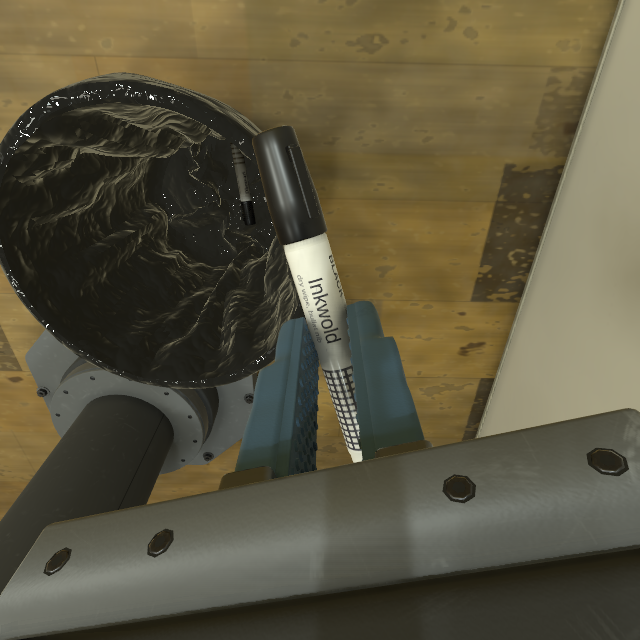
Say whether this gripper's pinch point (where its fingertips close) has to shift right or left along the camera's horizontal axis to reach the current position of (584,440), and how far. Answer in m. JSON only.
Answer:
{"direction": "right", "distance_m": 0.035}

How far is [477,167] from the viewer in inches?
24.19

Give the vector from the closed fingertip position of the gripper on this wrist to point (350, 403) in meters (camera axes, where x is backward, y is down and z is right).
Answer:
(0.001, 0.029, 0.007)

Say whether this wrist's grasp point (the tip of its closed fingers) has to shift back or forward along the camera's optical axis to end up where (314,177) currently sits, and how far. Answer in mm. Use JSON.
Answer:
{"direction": "forward", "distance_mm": 468}

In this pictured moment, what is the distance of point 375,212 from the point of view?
25.66 inches

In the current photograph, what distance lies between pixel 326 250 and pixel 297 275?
0.014 meters

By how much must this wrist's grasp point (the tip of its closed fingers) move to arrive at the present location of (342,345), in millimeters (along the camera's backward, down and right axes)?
(7, 5, 4)

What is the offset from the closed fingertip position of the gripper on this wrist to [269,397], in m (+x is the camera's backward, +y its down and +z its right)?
(0.043, 0.018, -0.020)

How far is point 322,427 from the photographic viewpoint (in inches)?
36.14

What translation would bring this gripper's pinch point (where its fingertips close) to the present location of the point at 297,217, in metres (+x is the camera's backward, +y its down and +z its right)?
(0.021, -0.040, -0.013)

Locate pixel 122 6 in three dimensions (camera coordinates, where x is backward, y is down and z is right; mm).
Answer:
(-510, -419, -264)

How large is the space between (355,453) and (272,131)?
5.05 inches

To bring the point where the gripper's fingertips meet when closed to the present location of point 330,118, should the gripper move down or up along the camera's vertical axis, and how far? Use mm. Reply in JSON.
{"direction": "up", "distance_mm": 309}

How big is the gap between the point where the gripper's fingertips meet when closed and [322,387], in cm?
71.4

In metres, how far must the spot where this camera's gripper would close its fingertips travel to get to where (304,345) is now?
0.020

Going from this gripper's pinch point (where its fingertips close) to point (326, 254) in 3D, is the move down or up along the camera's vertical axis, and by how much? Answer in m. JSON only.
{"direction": "up", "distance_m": 0.029}

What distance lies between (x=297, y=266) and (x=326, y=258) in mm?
11

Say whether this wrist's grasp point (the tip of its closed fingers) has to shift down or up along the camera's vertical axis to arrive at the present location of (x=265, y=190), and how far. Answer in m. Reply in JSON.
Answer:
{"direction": "up", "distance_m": 0.051}

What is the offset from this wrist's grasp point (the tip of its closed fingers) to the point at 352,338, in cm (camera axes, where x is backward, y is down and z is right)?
(2.8, 0.2, 0.6)

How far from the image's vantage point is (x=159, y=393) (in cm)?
67.8
